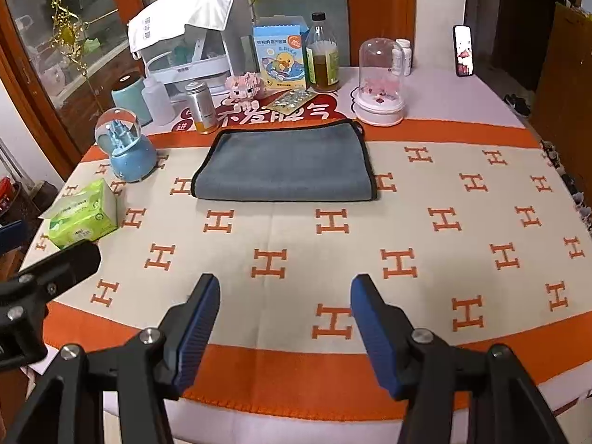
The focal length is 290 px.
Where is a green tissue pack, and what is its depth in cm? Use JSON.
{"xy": [87, 215], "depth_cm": 41.5}
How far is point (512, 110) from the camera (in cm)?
180.4
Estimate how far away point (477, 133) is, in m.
0.51
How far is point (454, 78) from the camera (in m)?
0.68
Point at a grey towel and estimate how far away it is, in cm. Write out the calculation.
Position in the image: (319, 162)
Endpoints: (204, 160), (368, 160)
Size in the image = 368 - 204 = 164 px
True size ≈ 29.5 cm
Distance = focal length * true size / size in the image = 290 * 29.5 / 164 = 52.2 cm
